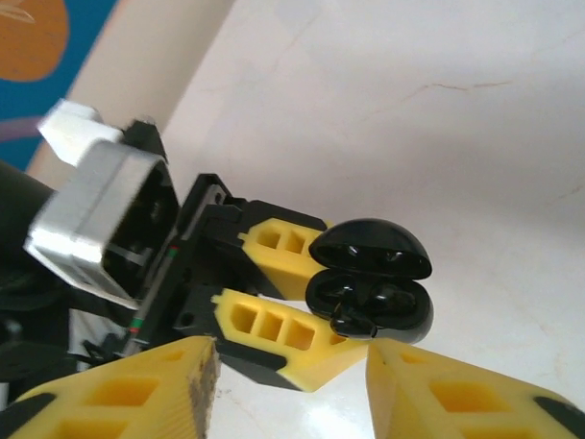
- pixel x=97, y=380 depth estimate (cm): 6.7
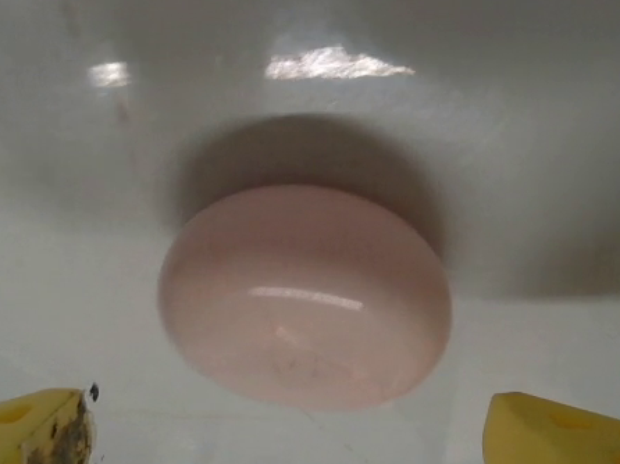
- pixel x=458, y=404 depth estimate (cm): 13.6
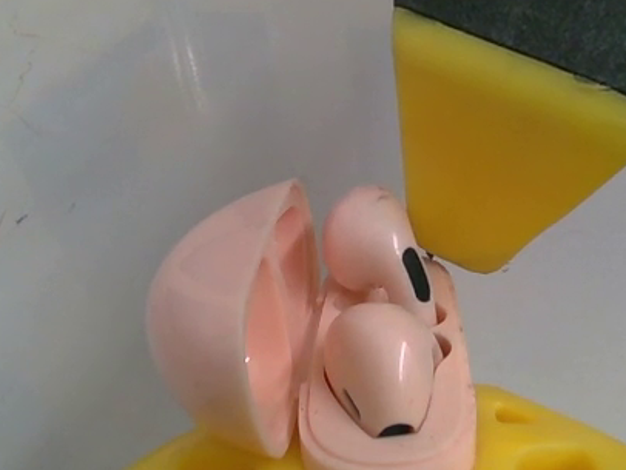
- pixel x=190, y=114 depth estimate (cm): 38.2
